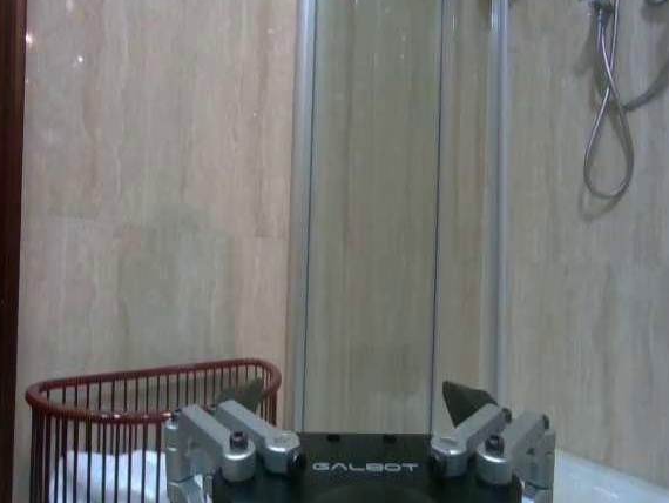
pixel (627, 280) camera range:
44.0 inches.
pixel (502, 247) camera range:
23.7 inches.
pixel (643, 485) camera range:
41.1 inches.
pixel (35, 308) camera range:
24.0 inches.
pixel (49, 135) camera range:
24.7 inches.
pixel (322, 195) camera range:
34.3 inches.
